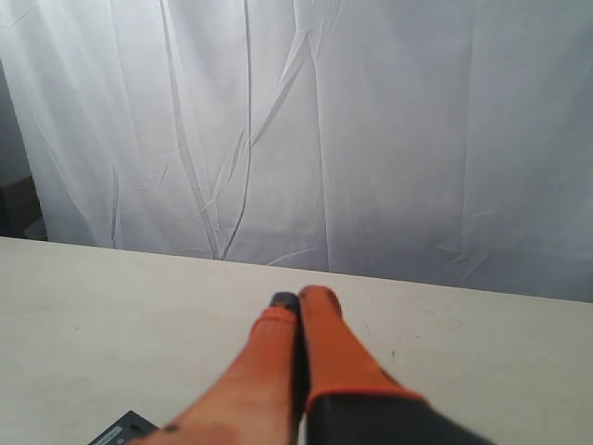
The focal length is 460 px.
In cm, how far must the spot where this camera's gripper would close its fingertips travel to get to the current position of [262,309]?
61.5

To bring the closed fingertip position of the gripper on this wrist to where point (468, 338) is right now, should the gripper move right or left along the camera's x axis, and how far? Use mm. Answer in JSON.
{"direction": "right", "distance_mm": 231}

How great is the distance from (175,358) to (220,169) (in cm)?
43.6

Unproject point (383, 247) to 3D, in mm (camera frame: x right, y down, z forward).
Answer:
(170, 84, 881)

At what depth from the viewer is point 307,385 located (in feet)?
0.33

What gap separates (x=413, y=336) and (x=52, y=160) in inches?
35.08

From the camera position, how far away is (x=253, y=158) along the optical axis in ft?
3.00

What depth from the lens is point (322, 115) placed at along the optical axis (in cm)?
82.1

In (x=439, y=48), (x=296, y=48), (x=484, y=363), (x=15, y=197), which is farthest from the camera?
(x=15, y=197)

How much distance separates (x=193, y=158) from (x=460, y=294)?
1.914 feet

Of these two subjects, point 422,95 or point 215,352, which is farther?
point 422,95

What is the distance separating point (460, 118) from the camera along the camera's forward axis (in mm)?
737

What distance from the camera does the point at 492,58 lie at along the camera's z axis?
689 mm

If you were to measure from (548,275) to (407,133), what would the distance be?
0.34 metres

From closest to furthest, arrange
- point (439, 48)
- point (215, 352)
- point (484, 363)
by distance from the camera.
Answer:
point (484, 363) → point (215, 352) → point (439, 48)

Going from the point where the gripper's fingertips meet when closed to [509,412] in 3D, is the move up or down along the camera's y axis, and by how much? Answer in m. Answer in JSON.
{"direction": "down", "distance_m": 0.193}

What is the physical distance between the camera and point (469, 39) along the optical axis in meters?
0.69

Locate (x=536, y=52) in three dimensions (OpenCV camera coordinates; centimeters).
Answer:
(34.7, -21.8, 66.5)

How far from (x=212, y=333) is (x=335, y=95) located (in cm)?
44.3

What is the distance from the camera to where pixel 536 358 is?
22.58 inches

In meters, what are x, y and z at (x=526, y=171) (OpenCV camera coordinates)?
(0.366, -0.052, 0.729)

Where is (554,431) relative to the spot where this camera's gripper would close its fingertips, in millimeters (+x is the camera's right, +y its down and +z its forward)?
(265, 201, 352)

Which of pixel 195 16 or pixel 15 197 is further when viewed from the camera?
pixel 15 197

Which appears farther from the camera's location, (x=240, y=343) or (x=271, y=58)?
(x=271, y=58)

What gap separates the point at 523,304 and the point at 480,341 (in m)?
0.12

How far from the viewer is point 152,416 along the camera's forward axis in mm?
530

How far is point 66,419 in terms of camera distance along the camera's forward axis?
0.53m
